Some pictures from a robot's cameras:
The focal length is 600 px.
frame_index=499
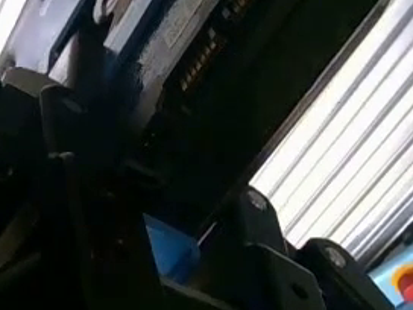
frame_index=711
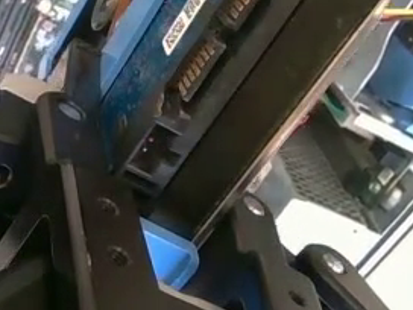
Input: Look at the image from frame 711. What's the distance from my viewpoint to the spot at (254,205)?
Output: That's 0.126 meters.
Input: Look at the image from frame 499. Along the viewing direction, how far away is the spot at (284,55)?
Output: I'd estimate 0.109 meters.
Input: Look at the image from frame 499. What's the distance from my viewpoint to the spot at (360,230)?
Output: Roughly 0.623 meters.
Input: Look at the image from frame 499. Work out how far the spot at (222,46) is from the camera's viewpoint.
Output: 0.109 meters, roughly.
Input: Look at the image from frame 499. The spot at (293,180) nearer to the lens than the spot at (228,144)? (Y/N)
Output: N.
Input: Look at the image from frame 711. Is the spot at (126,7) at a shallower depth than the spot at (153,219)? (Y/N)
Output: N.
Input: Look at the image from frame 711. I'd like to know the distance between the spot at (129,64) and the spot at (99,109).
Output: Straight line: 0.012 meters.
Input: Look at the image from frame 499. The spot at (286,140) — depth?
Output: Roughly 0.555 meters from the viewpoint.
